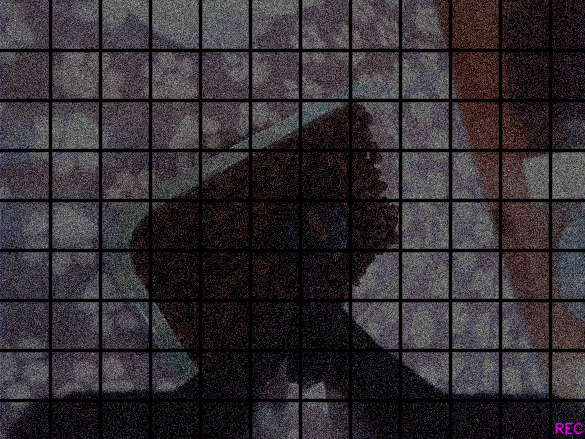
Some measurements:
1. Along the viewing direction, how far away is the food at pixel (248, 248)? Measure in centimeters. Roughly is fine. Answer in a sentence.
From the viewpoint of this photo, the food at pixel (248, 248) is 21 centimeters away.
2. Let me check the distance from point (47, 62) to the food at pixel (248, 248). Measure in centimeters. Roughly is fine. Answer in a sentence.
Going straight from point (47, 62) to the food at pixel (248, 248) covers 13 centimeters.
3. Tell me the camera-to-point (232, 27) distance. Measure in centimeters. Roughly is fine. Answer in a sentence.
The camera sees point (232, 27) at a depth of 24 centimeters.
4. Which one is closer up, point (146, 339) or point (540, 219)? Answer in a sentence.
The nearer to the camera, of point (146, 339) and point (540, 219), is point (146, 339).
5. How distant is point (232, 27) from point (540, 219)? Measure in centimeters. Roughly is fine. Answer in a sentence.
As the crow flies, point (540, 219) to point (232, 27) is 44 centimeters.
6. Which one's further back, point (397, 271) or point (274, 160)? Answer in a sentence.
Comparing point (274, 160) and point (397, 271), the more distant object is point (397, 271).
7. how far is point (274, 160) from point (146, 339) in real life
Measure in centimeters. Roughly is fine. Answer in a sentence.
The estimated distance from point (274, 160) to point (146, 339) is 11 centimeters.
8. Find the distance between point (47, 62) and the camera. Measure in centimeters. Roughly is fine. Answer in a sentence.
Point (47, 62) sits 20 centimeters from the camera.
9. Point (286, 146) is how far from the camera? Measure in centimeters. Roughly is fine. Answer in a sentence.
In this image, the depth of point (286, 146) is roughly 23 centimeters.
